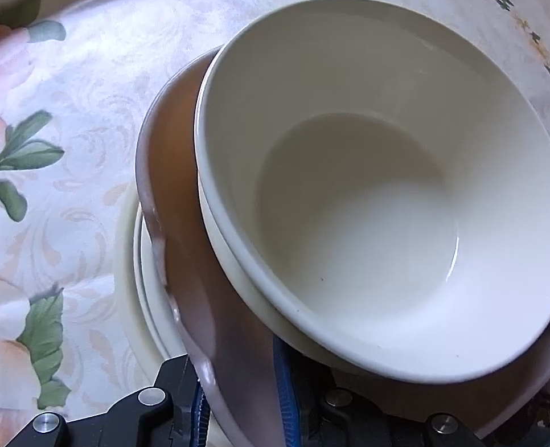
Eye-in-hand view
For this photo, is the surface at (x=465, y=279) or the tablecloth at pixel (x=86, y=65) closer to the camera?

The surface at (x=465, y=279).

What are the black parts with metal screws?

They are parts of the gripper.

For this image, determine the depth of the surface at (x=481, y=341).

About 8 centimetres.

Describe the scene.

Several round dishes are stacked on a surface covered with a pale floral pattern. A cream bowl sits tilted on top, inside a larger brownish dish with a wavy rim, with more pale dishes underneath. Black gripper parts with metal screws show along the bottom edge.

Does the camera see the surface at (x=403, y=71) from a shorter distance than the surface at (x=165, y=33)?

Yes.

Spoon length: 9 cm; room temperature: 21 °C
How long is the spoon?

The spoon is 9 cm long.

